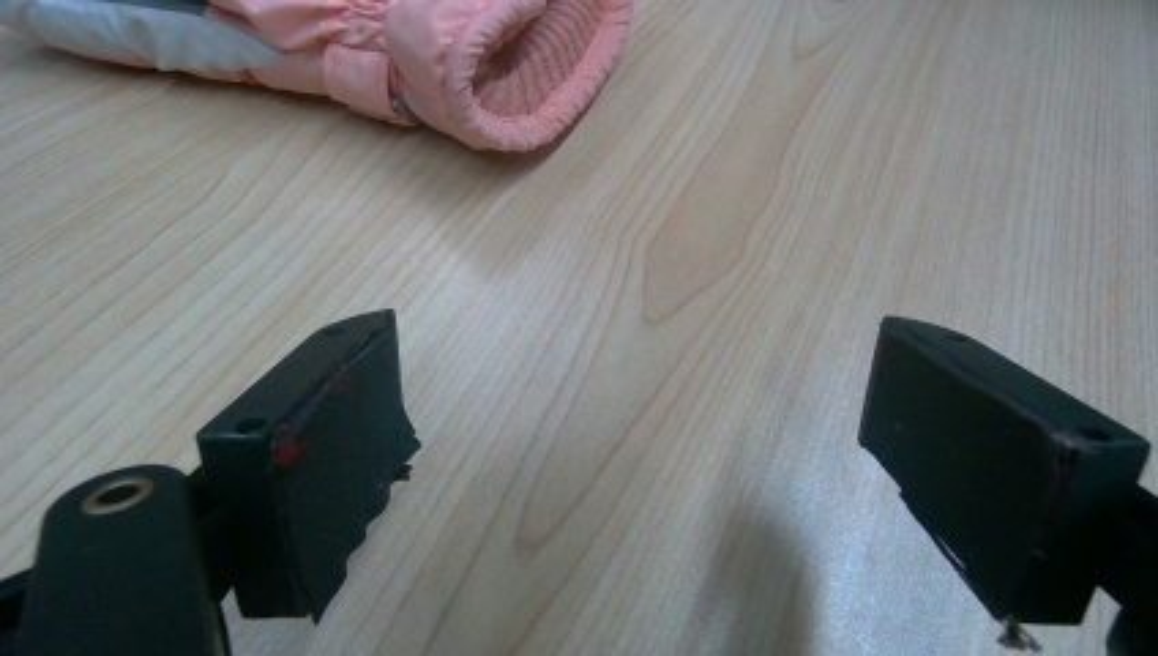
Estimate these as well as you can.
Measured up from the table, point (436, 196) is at 0.0 centimetres.
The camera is 11.5 centimetres above the table.
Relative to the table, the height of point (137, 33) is 1.8 centimetres.
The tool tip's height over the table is 1.8 centimetres.
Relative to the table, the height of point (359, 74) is 2.2 centimetres.
